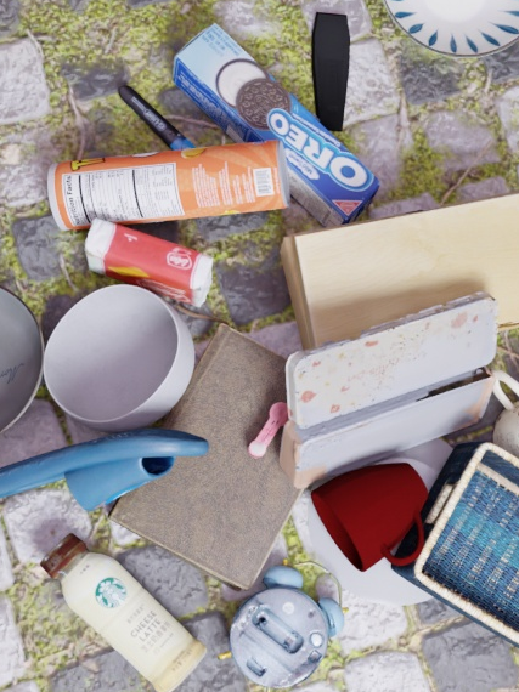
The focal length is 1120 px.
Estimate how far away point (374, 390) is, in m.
0.978
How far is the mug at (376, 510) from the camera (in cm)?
100.4
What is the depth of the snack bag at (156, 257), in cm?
102.9
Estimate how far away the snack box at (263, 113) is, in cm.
108.3
